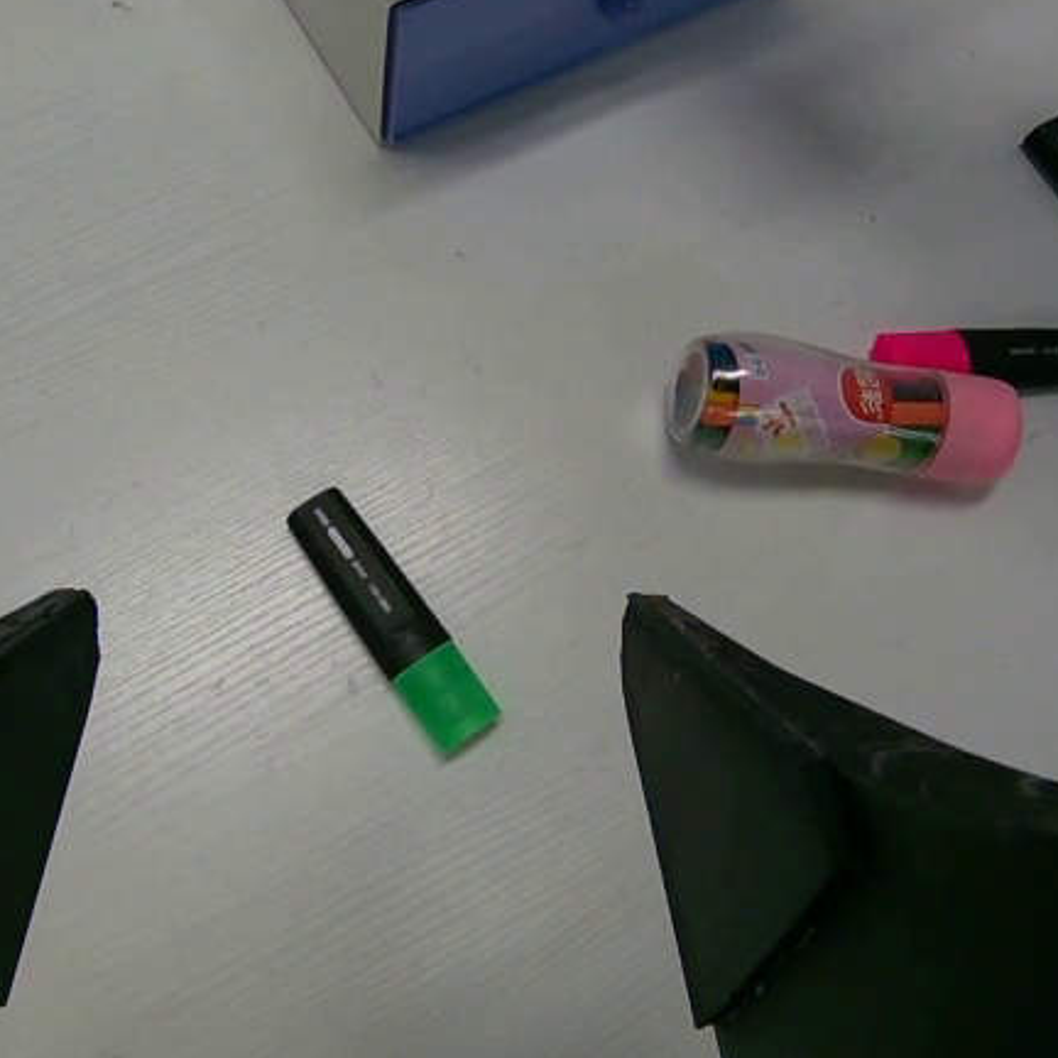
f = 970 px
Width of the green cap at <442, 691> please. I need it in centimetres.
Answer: Approx. 2.5 cm.
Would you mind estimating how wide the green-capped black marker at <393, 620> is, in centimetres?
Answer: Approx. 2.5 cm.
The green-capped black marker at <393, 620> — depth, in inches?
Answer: Approx. 13.6 in.
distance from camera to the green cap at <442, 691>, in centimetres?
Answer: Approx. 33.8 cm.
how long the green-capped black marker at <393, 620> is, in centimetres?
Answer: Approx. 10.4 cm.
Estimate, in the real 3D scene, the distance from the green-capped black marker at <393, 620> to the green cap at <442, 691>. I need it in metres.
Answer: Approx. 0.031 m.
